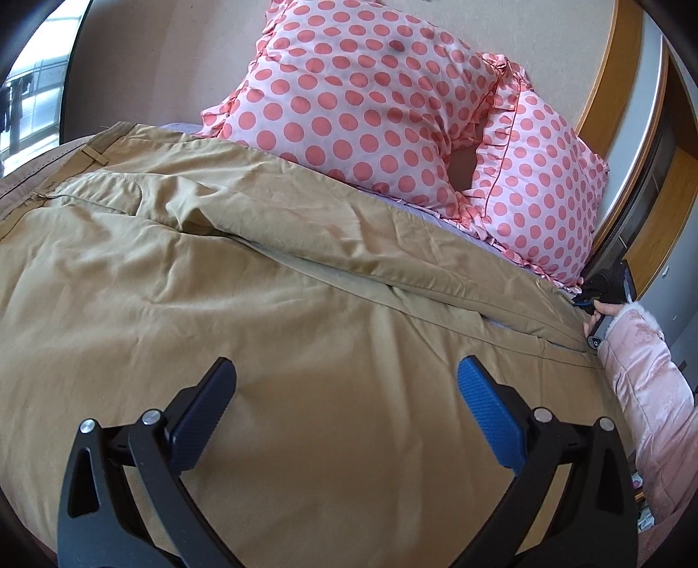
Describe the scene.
A wide-angle view shows a large tan garment, apparently pants, laid out flat with two ruffled pink polka-dot pillows behind it. Two dark gripper fingers with blue pads extend from the bottom of the view. On the right, an arm in a pink sleeve reaches in, with a hand holding a dark device.
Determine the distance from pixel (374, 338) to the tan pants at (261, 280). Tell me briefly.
roughly 83 mm
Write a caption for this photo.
A gripper reaches toward tan fabric spread out in front of polka-dot pillows.
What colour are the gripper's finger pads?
Blue
